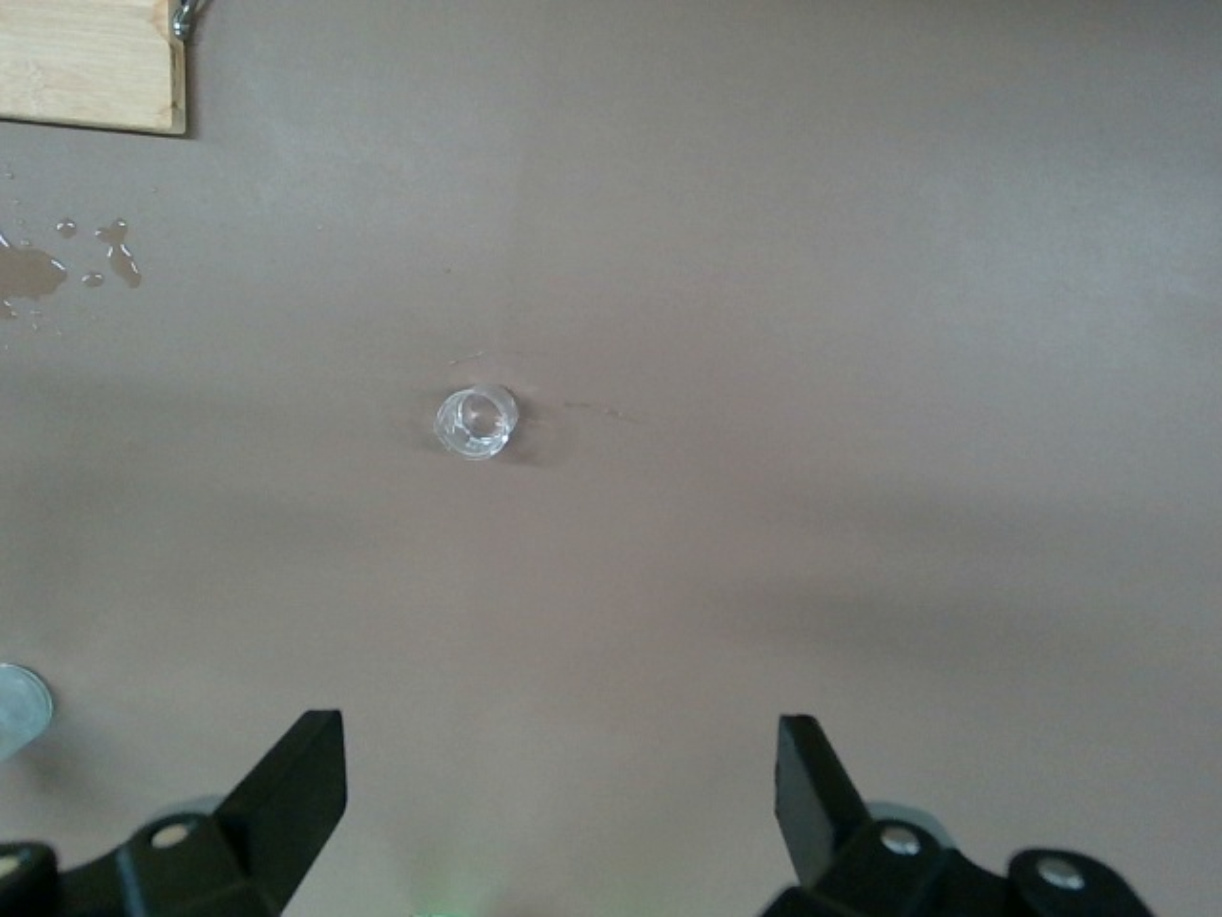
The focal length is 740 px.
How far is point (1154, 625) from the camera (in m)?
0.57
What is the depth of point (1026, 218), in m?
0.51
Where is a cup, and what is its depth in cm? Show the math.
Position in the image: (474, 423)
Endpoints: (434, 422), (518, 422)
Span in pixels = 518 - 434 = 84 px
Physical span ≈ 6.4 cm
Distance = focal length * physical span / span in pixels = 740 * 6.4 / 84 = 56.4 cm
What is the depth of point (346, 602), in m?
0.59
